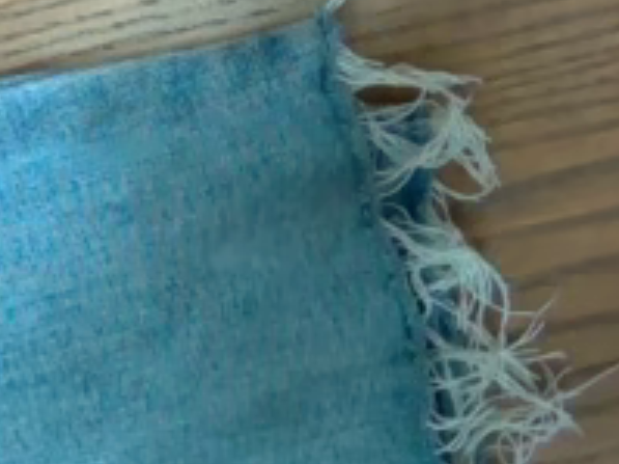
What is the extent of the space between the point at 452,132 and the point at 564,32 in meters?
0.030

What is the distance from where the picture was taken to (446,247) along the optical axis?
228 millimetres

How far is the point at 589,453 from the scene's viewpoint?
24.0 cm

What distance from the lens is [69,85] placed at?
21.8 cm

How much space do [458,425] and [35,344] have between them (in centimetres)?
9.7

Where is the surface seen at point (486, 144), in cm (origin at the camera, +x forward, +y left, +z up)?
(22.5, -3.6, 1.9)

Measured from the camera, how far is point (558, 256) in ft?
0.754

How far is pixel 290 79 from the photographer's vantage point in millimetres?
219

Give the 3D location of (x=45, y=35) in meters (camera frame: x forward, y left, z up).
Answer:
(0.218, 0.059, 0.044)

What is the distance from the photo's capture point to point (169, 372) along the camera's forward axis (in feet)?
0.767

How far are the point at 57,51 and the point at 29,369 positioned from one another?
75 mm

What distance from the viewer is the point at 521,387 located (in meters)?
0.236

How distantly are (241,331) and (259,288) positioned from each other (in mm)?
11

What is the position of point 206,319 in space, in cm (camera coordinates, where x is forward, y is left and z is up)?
(23.0, 2.4, -2.0)

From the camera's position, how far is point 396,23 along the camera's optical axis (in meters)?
0.219

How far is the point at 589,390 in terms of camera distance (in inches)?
9.31
